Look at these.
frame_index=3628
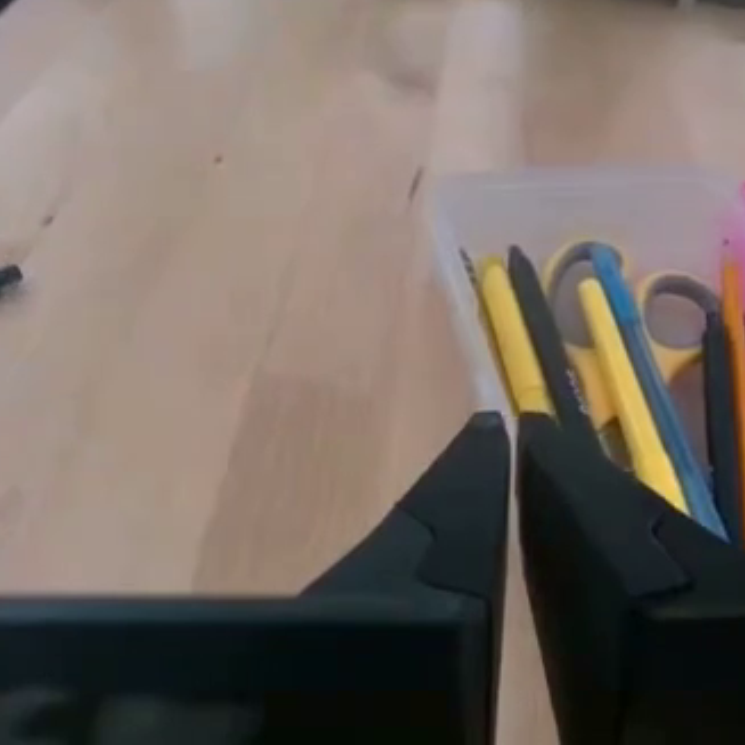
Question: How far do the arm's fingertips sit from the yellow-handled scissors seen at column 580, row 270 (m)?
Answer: Roughly 0.202 meters

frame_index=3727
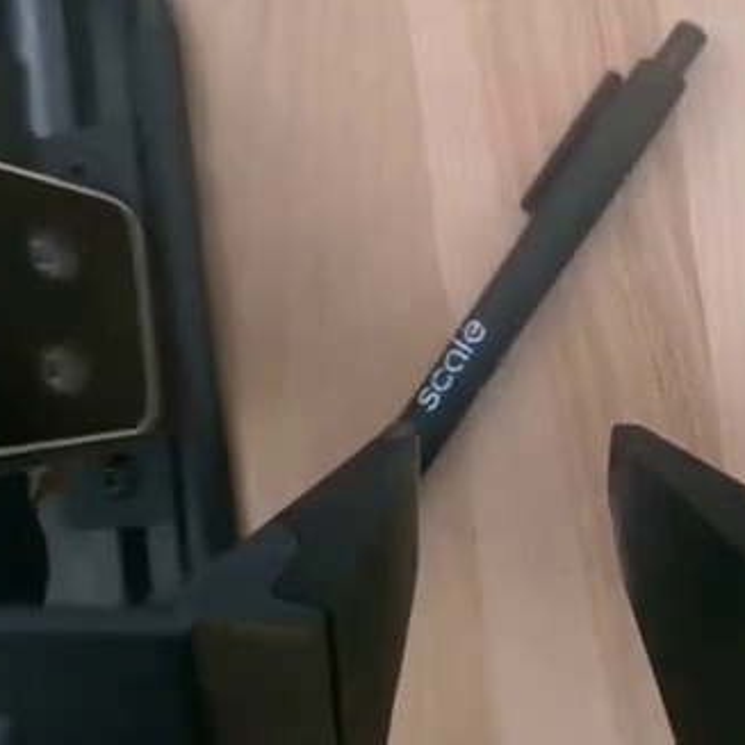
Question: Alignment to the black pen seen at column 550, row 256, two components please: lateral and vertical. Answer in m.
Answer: 0.008 meters right; 0.022 meters up

